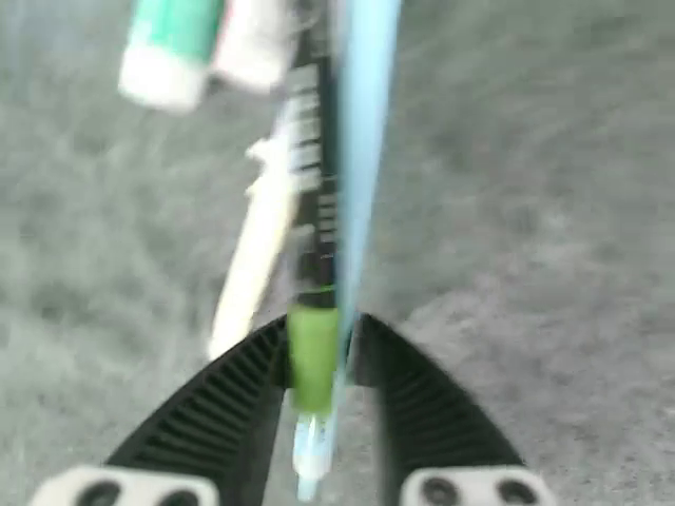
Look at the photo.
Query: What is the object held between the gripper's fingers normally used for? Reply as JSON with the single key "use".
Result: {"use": "writing or drawing"}
Query: In this image, is the green pen @ (313, 364) over 9 in away from the camera?
Result: No.
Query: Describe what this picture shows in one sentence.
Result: A gripper with two black ribbed fingers is over a mottled grey surface, at a black pen-like item with a bright green section, with a light blue strip and other slim items nearby.
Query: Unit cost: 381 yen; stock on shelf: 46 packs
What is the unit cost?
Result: 381 yen
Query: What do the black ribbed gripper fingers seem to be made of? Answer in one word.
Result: Rubber
Query: Say how far the green pen @ (313, 364) is from point (1, 395). Roughly is fine.
Result: Approximately 6 in.
